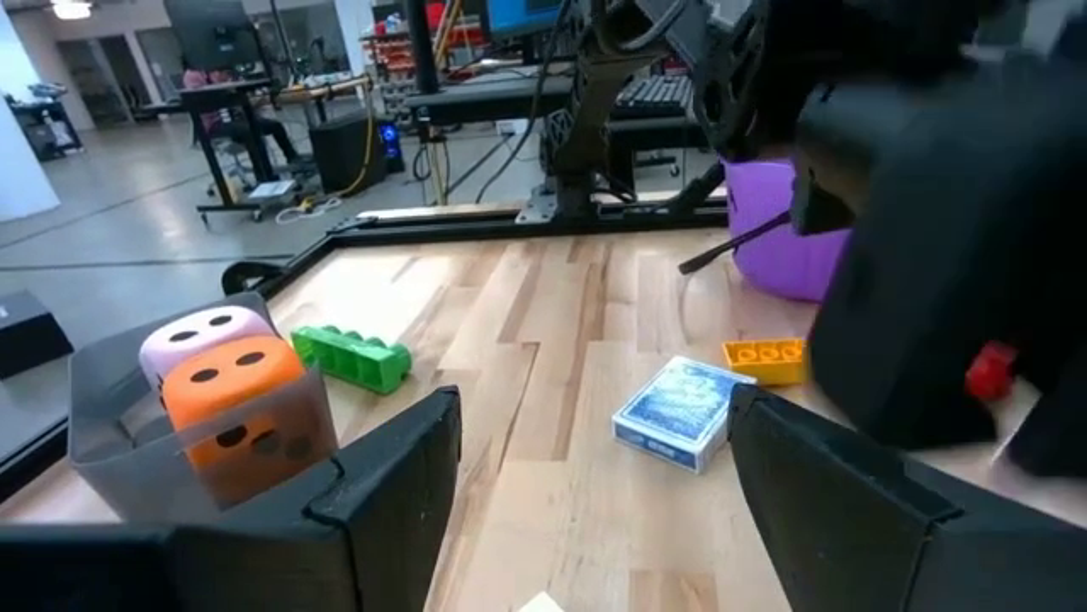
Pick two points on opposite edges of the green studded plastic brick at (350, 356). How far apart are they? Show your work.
True size ~ 4.2 cm
Endpoints: (344, 380), (356, 334)
Size in pixels = sqrt((356 - 344)**2 + (380 - 334)**2) = 48 px
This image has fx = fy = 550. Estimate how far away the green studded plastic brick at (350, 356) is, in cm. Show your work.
Depth = focal length * true size / size in pixels = 550 * 4.2 / 48 = 48.1 cm
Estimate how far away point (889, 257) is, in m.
0.089
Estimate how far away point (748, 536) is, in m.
0.300
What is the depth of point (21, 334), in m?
2.535
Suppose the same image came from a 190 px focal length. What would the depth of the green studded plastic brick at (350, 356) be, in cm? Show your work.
Depth = focal length * true size / size in pixels = 190 * 4.2 / 48 = 16.6 cm
